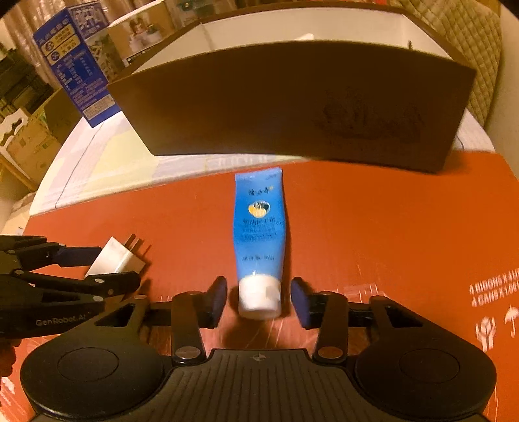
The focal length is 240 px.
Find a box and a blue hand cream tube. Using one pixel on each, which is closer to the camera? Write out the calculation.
Box: pixel (146, 31), depth ~ 32.6 cm
Blue hand cream tube: pixel (258, 227), depth ~ 18.4 cm
Depths: 18.4 < 32.6
Closer to the camera: blue hand cream tube
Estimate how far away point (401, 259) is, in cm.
15.9
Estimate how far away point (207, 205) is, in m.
0.225
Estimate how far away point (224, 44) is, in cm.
33.8
